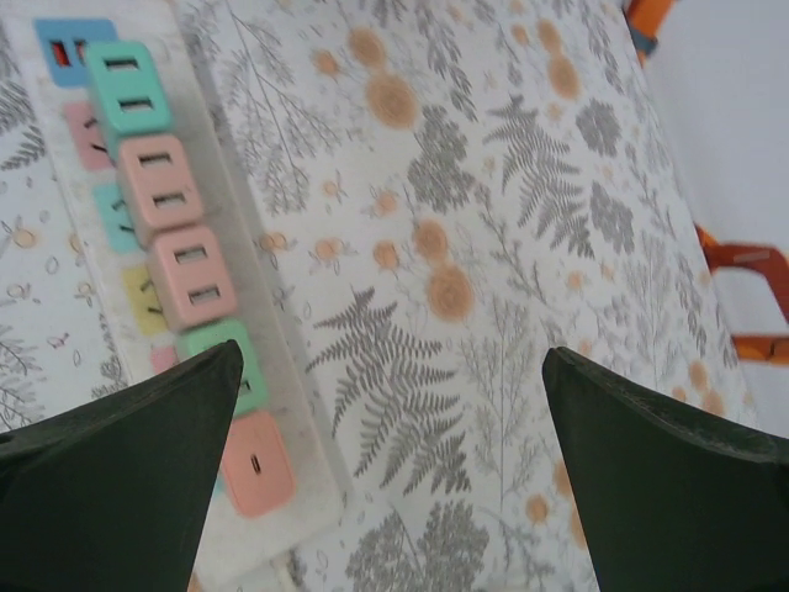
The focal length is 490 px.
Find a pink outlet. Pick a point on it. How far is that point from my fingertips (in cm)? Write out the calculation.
Where the fingertips would meet: pixel (391, 356), depth: about 14.9 cm
Pink outlet: pixel (188, 268), depth: about 20.2 cm
Forward = object depth - fingertip depth = 20.2 - 14.9 = 5.3 cm
Right of the fingertips: about -8.6 cm
Down from the fingertips: about -3.0 cm
Distance = sqrt(forward^2 + right^2 + down^2) = sqrt(5.3^2 + (-8.6)^2 + (-3.0)^2) = 10.5 cm
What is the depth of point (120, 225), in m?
0.23
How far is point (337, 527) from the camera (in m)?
0.29
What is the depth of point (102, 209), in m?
0.23
